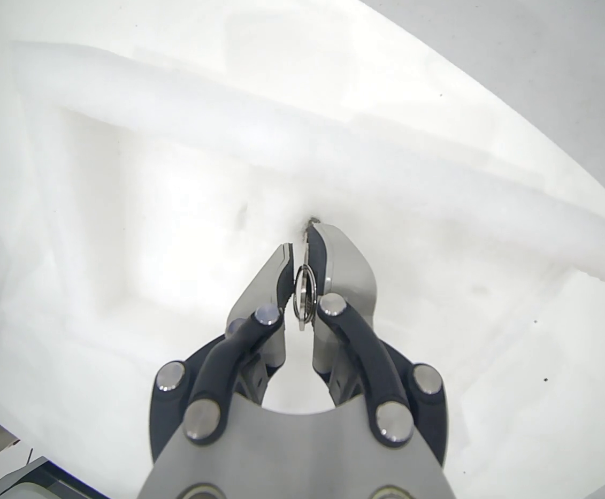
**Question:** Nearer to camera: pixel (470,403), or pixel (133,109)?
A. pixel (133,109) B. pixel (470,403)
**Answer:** A

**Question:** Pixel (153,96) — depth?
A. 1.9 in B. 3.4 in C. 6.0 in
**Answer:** C

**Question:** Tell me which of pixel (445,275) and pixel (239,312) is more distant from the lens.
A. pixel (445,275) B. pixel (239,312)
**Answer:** A

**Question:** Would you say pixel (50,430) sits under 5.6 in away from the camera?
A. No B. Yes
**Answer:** A

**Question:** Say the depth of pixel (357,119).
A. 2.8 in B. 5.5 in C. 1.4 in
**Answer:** B

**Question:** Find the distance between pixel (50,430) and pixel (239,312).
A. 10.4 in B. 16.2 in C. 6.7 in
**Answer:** B

